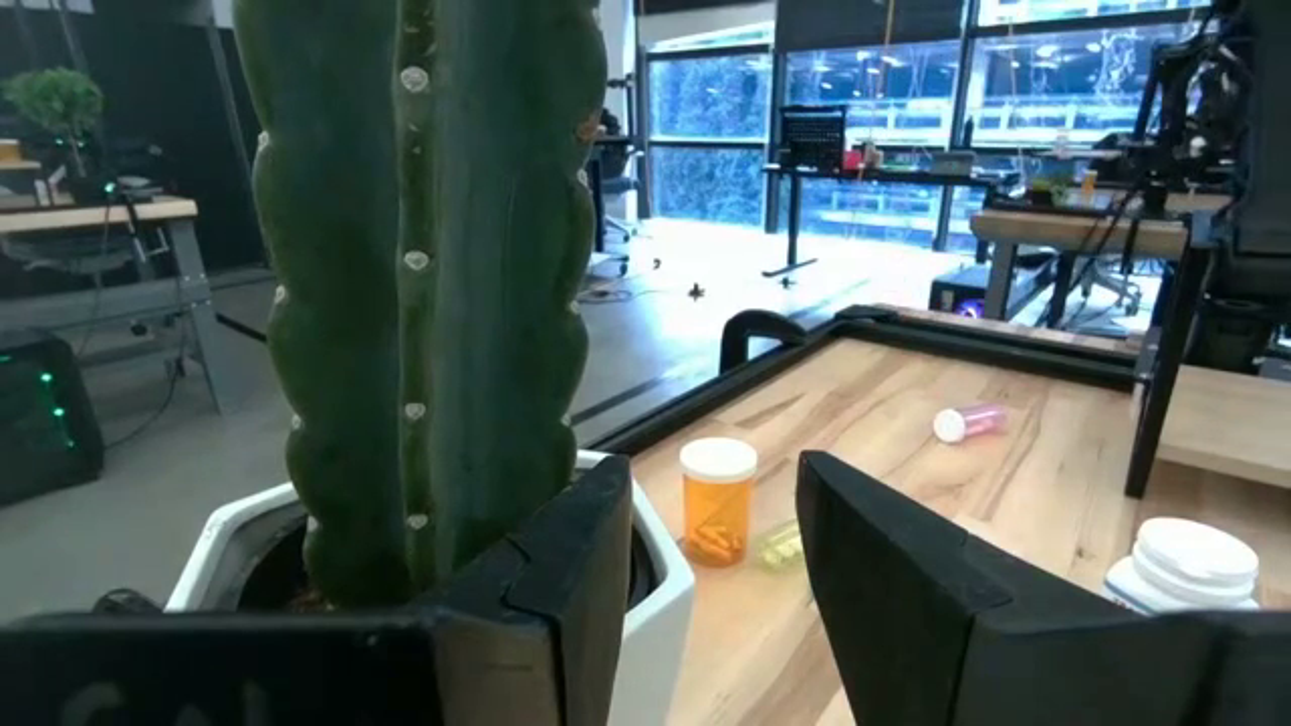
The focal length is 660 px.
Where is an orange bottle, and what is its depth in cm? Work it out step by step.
Pixel: (719, 460)
Opposite edges: (719, 438), (719, 565)
Apparent span = 565 - 438 = 127 px
True span ≈ 7.6 cm
Distance from the camera = focal length * true span / apparent span = 660 * 7.6 / 127 = 39.5 cm
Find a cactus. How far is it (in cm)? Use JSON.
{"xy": [428, 99], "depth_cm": 10.9}
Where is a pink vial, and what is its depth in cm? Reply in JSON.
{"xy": [971, 422], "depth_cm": 57.1}
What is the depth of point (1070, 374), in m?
0.67
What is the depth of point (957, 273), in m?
2.75
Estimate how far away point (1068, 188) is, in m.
1.97
